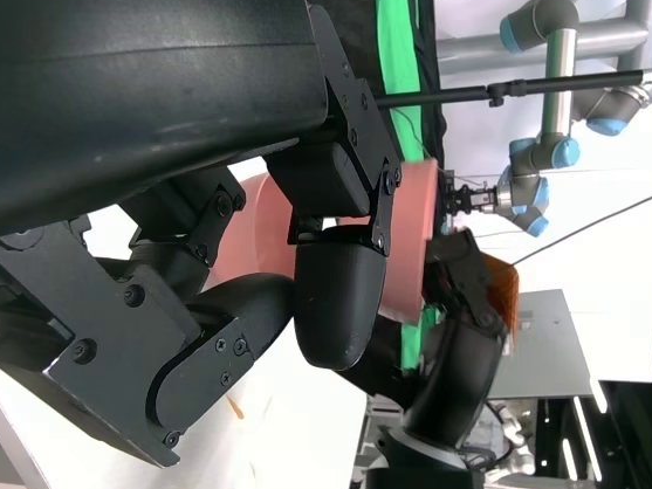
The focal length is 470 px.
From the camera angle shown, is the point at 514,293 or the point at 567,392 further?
the point at 567,392

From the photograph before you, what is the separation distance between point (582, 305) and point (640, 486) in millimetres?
3502

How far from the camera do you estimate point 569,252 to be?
2.204 meters

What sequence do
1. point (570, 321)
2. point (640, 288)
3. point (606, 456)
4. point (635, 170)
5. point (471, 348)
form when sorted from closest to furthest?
point (471, 348), point (570, 321), point (635, 170), point (640, 288), point (606, 456)

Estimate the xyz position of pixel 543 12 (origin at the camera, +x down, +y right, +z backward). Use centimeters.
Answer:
(-63.7, 59.6, -124.6)

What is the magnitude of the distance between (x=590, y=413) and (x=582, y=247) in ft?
12.592

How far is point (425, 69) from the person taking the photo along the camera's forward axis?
1.130 m

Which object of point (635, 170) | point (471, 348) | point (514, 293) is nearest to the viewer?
point (471, 348)

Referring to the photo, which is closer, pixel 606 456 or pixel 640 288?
pixel 640 288

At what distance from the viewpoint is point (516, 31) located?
132.4cm

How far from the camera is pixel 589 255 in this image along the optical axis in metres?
2.200

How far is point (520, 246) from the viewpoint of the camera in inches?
83.20

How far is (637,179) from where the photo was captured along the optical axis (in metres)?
1.929

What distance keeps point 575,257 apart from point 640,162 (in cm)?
53.5

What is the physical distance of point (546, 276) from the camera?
229.8 centimetres

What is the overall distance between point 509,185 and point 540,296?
2.270 ft

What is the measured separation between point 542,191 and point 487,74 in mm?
645

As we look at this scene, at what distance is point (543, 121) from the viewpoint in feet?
4.101

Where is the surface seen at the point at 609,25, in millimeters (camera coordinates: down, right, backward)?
(-717, 923, -1479)

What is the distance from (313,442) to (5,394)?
0.449 m

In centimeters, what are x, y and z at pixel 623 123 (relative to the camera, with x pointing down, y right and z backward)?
(-41.9, 102.7, -156.8)

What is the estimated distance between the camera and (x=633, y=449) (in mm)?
4698

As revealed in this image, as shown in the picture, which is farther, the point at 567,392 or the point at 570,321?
the point at 570,321
